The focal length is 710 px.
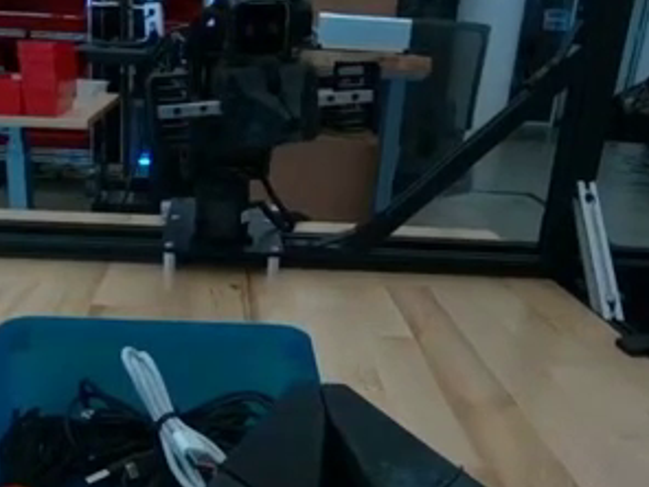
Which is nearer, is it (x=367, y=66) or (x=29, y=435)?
(x=29, y=435)

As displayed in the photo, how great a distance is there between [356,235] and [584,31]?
303 mm

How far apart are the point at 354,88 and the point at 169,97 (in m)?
0.150

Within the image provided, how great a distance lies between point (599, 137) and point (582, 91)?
5.3 centimetres

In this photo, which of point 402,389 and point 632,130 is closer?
point 402,389

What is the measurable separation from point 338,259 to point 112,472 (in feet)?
1.500

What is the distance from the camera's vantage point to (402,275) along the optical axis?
0.781 metres

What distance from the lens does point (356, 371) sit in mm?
544

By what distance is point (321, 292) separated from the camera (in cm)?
70.4

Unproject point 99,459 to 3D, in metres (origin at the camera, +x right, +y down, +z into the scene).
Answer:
(-0.120, 0.115, 0.362)

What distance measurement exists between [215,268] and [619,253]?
0.473 meters

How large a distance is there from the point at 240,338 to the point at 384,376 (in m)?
0.160

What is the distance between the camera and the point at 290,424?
0.087 m

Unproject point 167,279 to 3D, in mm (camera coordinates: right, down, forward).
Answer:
(-157, 37, 699)

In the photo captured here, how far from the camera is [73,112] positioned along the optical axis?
2.283 meters

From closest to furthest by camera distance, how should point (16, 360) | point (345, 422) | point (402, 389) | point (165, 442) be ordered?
point (345, 422) < point (165, 442) < point (16, 360) < point (402, 389)

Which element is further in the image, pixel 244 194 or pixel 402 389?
pixel 244 194

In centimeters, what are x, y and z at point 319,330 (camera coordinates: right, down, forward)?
(-0.6, 7.6, 61.7)

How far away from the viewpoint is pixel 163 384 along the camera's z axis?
388 millimetres

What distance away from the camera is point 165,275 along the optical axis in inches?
28.03

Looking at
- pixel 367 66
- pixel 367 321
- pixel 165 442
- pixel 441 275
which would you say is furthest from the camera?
pixel 441 275

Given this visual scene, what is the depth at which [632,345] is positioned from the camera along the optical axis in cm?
63.5

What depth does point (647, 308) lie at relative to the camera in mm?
834
